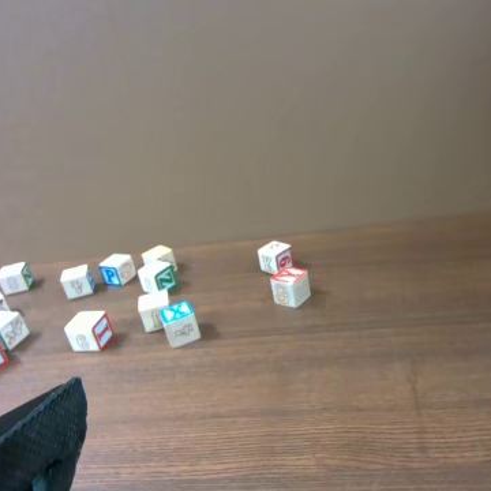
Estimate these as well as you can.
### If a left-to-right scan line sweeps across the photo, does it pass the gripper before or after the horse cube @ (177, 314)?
after

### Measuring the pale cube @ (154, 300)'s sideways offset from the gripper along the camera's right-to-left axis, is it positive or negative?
positive

